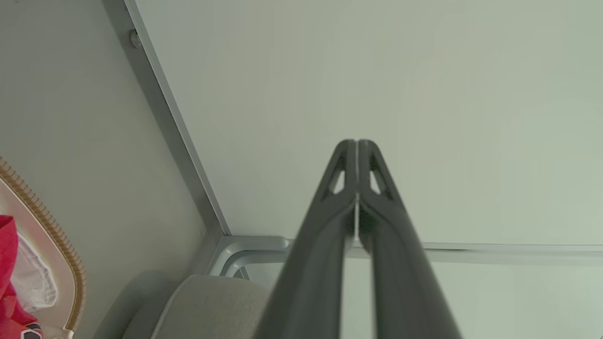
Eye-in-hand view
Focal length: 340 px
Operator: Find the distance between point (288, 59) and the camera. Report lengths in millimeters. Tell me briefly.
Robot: Approximately 599 millimetres.
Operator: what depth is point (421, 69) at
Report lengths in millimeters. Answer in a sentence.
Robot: The depth is 551 millimetres.
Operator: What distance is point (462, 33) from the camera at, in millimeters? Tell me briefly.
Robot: Roughly 490 millimetres.
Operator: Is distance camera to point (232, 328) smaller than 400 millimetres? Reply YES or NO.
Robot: NO.
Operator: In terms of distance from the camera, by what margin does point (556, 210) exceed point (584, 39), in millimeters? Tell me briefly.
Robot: Approximately 231 millimetres.
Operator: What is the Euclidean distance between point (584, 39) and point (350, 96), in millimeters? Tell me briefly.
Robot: Close to 389 millimetres.
